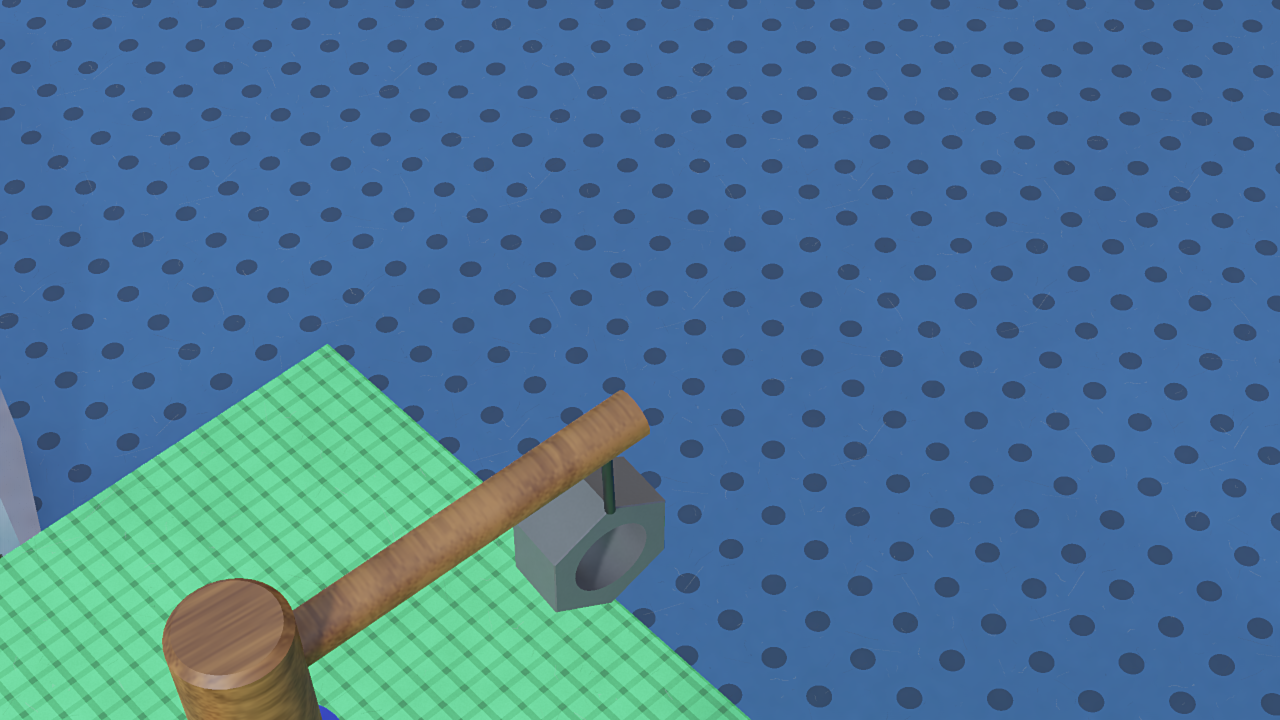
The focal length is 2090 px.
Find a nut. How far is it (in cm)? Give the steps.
Position in the image: (577, 526)
Edges: (532, 585), (661, 496)
Size in the image = sqrt((661 - 532)^2 + (585 - 496)^2) = 157 px
True size ≈ 3.7 cm
Depth = focal length * true size / size in the image = 2090 * 3.7 / 157 = 49.3 cm
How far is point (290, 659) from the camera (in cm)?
42.0
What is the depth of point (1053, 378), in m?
2.018
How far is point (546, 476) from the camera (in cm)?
44.8
